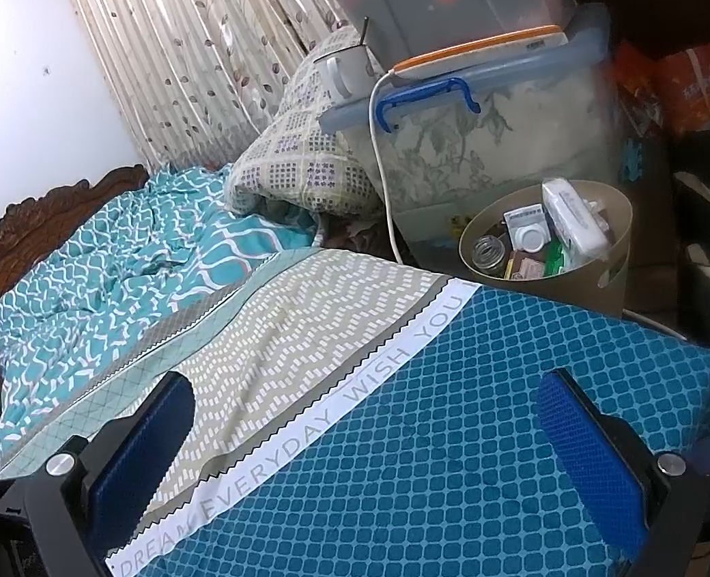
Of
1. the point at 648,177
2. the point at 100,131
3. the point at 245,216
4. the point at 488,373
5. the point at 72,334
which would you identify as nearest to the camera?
the point at 488,373

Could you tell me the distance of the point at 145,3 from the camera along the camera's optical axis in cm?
153.4

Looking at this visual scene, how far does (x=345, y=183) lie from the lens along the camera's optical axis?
763 mm

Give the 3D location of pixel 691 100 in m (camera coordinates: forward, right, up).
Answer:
(0.757, 0.885, 0.478)

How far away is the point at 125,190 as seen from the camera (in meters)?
2.222

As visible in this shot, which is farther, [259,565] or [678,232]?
[678,232]

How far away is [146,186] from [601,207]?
2472 mm

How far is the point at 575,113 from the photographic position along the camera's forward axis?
1.489 ft

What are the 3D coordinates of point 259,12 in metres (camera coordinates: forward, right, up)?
(1.289, -0.360, 1.010)

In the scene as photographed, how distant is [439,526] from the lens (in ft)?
0.733

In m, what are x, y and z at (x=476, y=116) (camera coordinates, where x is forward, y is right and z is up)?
(0.519, 0.163, 0.230)

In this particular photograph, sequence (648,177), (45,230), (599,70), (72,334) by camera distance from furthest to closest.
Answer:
(45,230) → (72,334) → (648,177) → (599,70)

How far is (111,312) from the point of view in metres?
1.070

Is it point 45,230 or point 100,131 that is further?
point 100,131

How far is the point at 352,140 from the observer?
690 mm

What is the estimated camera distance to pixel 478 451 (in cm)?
25.8

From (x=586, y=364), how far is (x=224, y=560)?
0.300 meters

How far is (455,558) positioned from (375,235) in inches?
26.19

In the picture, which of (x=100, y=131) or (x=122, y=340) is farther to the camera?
(x=100, y=131)

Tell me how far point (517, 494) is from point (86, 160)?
268.3 centimetres

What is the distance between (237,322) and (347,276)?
179mm

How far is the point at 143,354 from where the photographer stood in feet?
2.105

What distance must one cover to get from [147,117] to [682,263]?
2.560m
